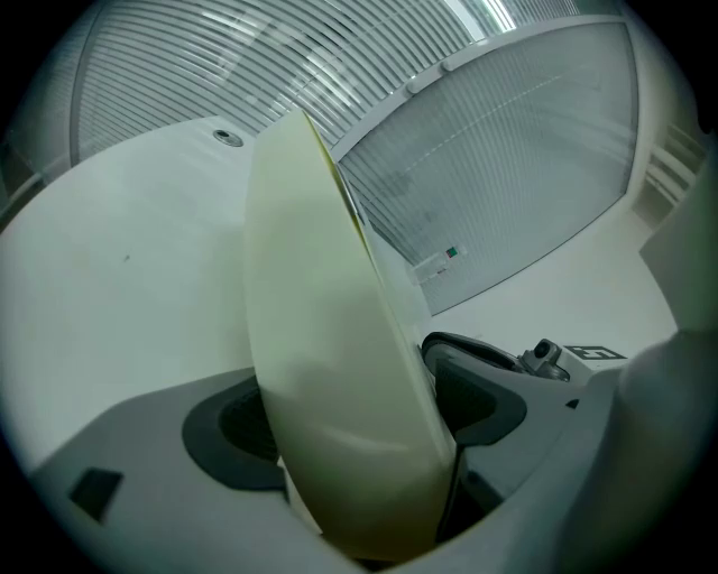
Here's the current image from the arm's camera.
How far into the scene is point (448, 266), counting from the camera? Give it in cm.
55.4 cm
Please tell me the depth of point (444, 203) as seen from the camera. Give it in cm.
54.0 cm
How far is point (406, 177) from where the picture was taken? Give it in cm.
46.3 cm
What's the range from the camera to point (489, 309)? Give it in cm.
103.4 cm
Compute the depth of point (415, 206) in camera coordinates. Give it in cm.
54.6 cm
